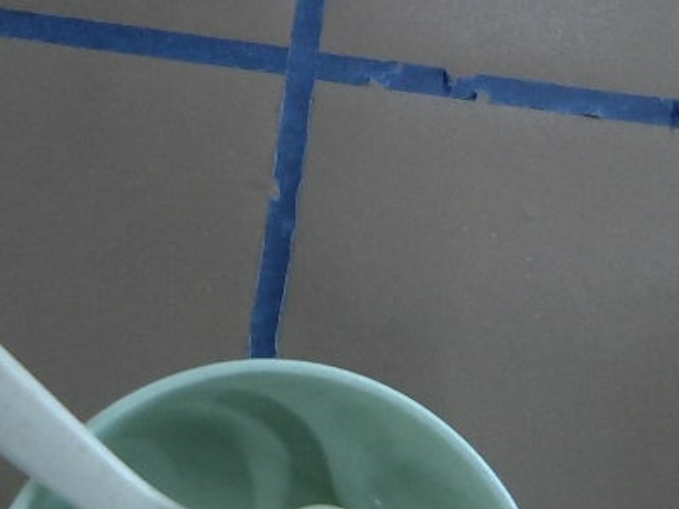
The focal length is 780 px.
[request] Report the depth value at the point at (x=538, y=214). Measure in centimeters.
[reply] 25.7 centimeters
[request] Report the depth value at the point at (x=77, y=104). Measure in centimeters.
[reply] 25.2 centimeters
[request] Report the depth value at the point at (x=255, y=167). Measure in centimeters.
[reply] 25.3 centimeters
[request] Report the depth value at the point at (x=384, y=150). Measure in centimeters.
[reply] 25.7 centimeters
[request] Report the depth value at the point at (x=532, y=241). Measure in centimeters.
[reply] 25.6 centimeters
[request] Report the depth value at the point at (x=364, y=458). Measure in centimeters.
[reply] 21.5 centimeters
